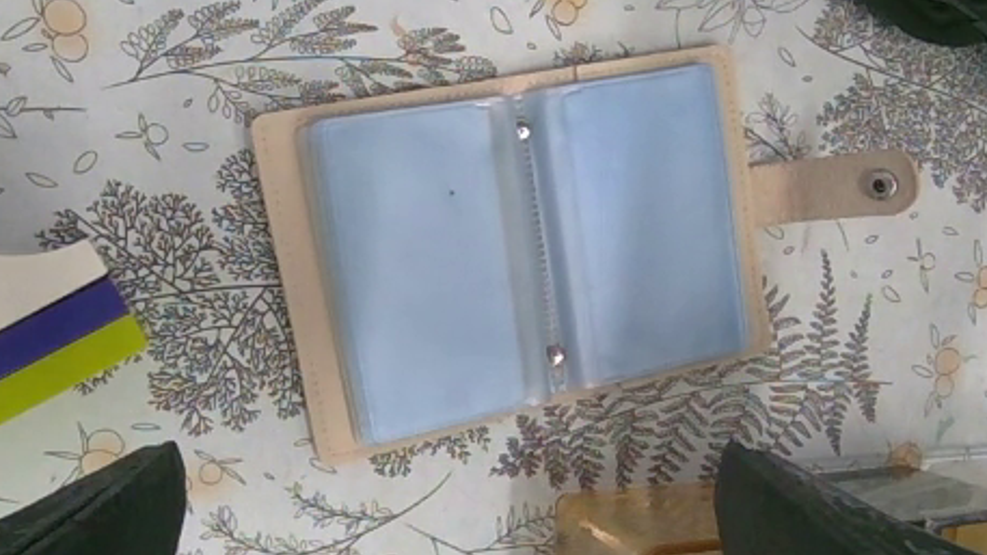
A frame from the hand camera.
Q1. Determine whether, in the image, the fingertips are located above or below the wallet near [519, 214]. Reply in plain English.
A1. In the image, the fingertips are below the wallet near [519, 214].

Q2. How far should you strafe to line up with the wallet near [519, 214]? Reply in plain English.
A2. Should be 0.7 inches to the right.

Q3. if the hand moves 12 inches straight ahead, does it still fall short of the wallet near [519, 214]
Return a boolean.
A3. False

